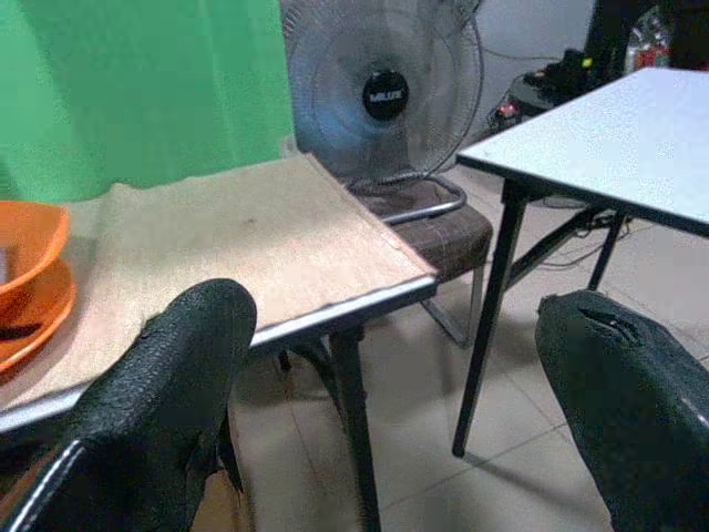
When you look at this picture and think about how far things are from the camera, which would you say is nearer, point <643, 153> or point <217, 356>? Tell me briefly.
The nearer one is point <217, 356>.
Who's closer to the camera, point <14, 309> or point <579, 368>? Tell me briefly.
Point <579, 368> is nearer.
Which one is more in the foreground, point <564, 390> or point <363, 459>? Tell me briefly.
The closer one is point <564, 390>.
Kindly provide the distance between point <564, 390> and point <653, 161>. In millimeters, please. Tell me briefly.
Roughly 604 mm.
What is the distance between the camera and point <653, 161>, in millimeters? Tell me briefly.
Point <653, 161> sits about 569 mm away.
